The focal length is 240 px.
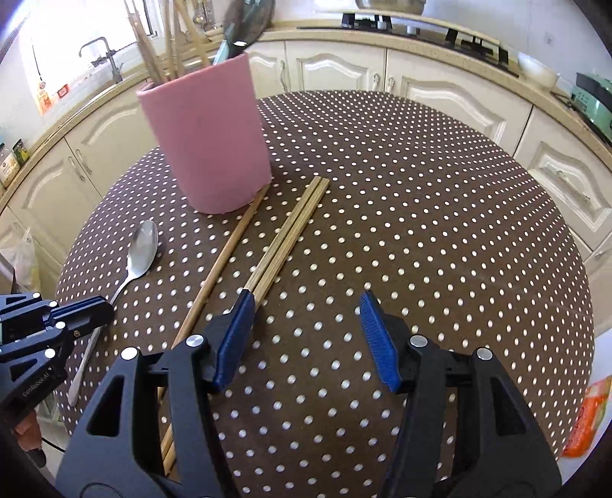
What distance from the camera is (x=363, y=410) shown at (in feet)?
0.305

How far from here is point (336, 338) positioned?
0.388ft

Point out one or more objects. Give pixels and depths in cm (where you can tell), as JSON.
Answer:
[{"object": "orange packet", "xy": [585, 417]}, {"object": "holder", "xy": [208, 134], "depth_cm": 12.5}, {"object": "round table", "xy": [420, 229], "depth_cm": 15.6}, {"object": "hob", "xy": [402, 28]}]

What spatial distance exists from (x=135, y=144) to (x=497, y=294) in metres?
1.167

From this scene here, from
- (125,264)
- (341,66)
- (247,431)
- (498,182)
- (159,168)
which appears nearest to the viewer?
(247,431)

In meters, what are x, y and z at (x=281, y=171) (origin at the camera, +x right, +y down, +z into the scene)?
(-0.022, -0.059, 0.203)

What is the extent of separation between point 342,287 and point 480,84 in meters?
0.582

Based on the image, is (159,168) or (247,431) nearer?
(247,431)

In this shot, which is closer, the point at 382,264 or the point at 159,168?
the point at 382,264

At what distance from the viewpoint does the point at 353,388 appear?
10.1 centimetres

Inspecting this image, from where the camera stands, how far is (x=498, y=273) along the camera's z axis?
12.7 cm

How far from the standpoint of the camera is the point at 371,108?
277 mm

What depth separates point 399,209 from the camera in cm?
16.8

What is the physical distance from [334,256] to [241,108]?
109 millimetres

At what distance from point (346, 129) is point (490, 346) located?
242 mm

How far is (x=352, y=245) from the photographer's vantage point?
0.498ft

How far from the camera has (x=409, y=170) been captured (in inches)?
7.62

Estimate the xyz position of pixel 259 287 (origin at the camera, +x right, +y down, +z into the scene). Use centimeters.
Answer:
(-2.8, 2.9, 13.6)
